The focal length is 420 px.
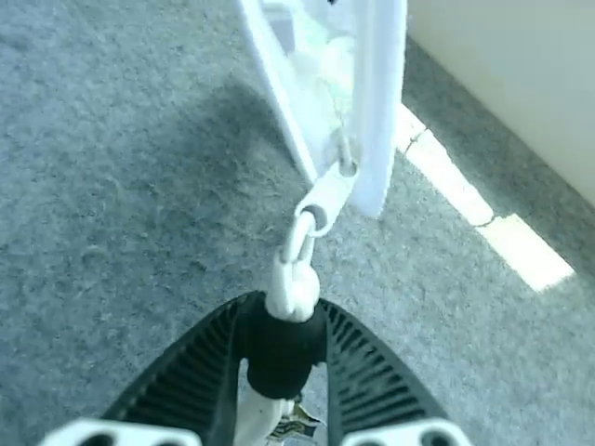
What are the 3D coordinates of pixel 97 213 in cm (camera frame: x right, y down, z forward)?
(-11.9, -0.6, 23.7)

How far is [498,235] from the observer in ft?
1.156

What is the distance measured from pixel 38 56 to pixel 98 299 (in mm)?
175

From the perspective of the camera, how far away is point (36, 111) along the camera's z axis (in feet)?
0.837

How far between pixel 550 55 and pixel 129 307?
0.410 metres

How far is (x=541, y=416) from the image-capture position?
276 millimetres

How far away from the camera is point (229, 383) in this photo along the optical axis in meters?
0.093

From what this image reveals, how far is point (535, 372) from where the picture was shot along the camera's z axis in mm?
293

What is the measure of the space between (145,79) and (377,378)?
0.917 feet

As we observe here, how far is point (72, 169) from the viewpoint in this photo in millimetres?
244

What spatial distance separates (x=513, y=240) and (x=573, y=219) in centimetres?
9.4

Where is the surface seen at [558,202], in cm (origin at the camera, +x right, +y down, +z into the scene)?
(24.1, -2.1, 40.7)

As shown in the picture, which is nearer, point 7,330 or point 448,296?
point 7,330

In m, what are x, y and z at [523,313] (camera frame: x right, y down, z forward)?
(0.162, 0.068, 0.318)

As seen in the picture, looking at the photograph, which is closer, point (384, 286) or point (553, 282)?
point (384, 286)

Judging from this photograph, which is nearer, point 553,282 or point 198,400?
point 198,400

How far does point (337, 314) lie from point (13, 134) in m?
0.232

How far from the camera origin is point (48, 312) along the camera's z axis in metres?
0.203

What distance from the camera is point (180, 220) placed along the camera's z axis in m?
0.253

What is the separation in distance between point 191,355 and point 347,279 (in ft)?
0.619

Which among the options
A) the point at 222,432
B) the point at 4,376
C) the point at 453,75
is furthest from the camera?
the point at 453,75

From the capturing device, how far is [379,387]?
89 millimetres

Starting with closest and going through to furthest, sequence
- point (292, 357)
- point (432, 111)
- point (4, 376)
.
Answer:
point (292, 357) < point (4, 376) < point (432, 111)
